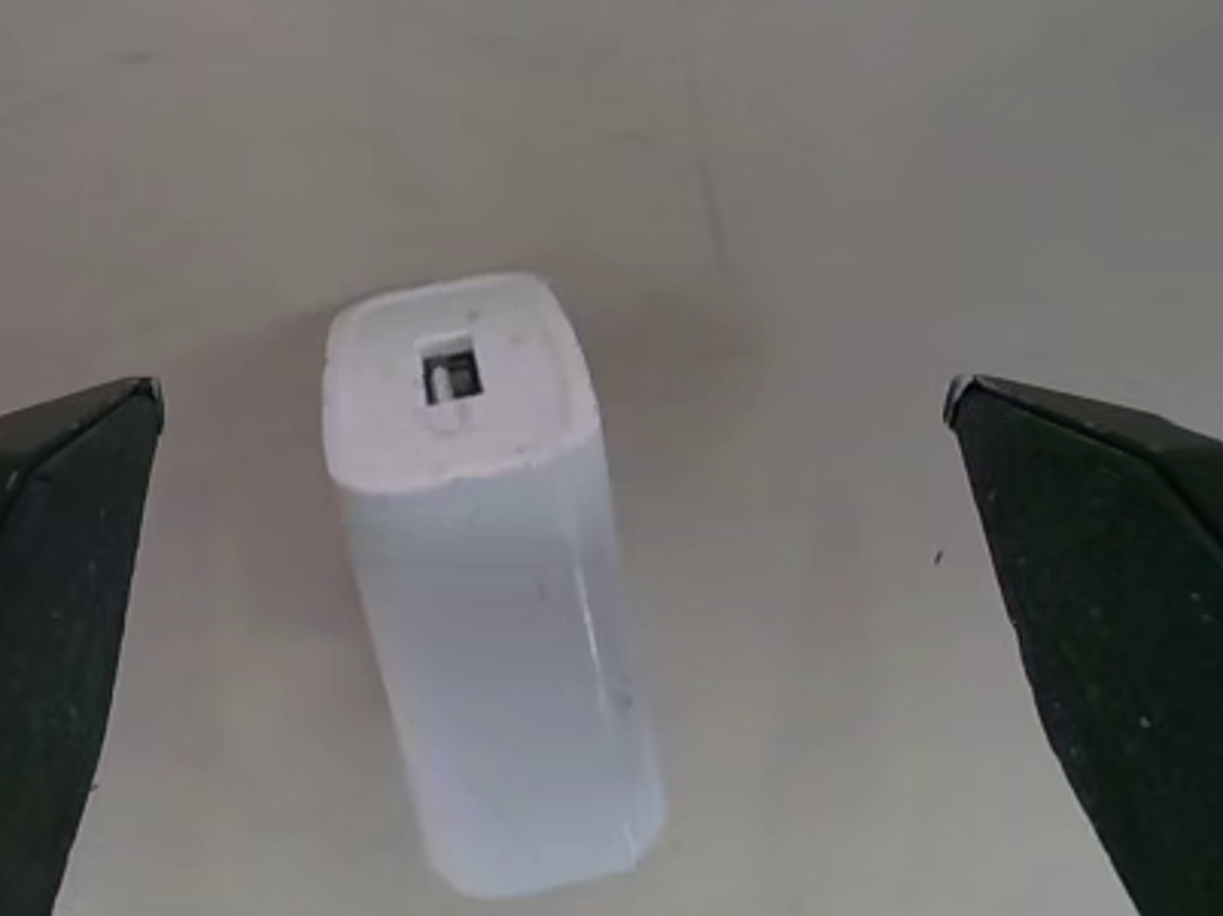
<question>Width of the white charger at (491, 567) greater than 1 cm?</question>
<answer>Yep</answer>
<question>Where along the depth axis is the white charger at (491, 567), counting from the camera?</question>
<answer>9.3 cm</answer>
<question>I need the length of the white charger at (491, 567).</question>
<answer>5.5 cm</answer>
